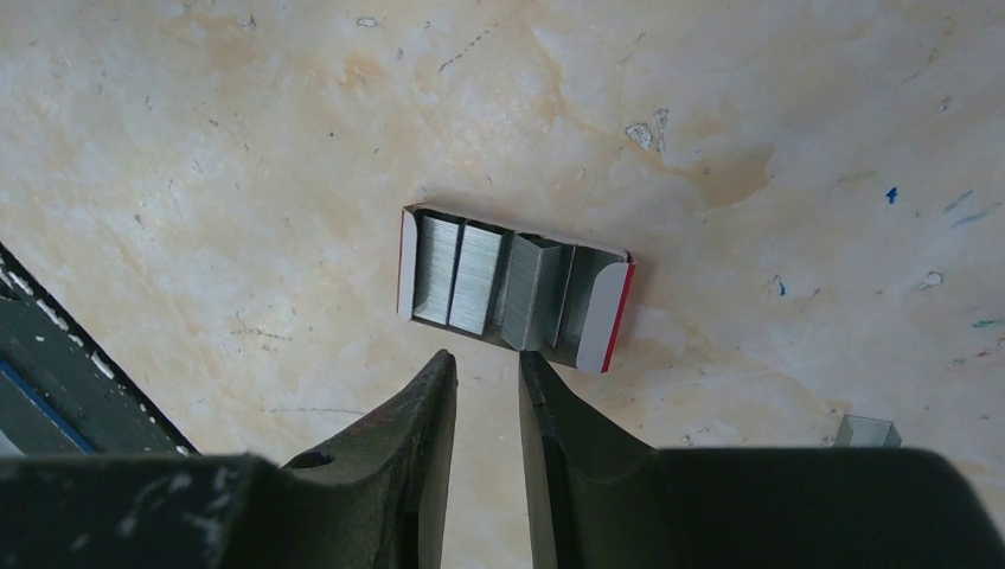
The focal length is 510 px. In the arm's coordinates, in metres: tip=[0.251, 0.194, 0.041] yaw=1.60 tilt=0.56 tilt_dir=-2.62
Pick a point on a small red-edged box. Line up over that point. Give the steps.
Small red-edged box: at (597, 293)
Spot straight below the gripper: (504, 333)
Error right in the image ≈ 0.029 m
Error up in the image ≈ 0.017 m
Image right, in the arm's axes = (cos(yaw), sin(yaw)) = (cos(1.60), sin(1.60)) = (-0.029, 1.000)
Image up, in the arm's axes = (-sin(yaw), cos(yaw)) = (-1.000, -0.029)
Move = error right × image right + error up × image up = 0.029 × (-0.029, 1.000) + 0.017 × (-1.000, -0.029) = (-0.018, 0.029) m
Goal = tip + move = (0.251, 0.194) + (-0.018, 0.029) = (0.233, 0.223) m
Distance to move = √((-0.018)² + 0.029²) = 0.034 m
Lined up before the move (within 0.02 m)? 0.034 ≥ 0.02, so no
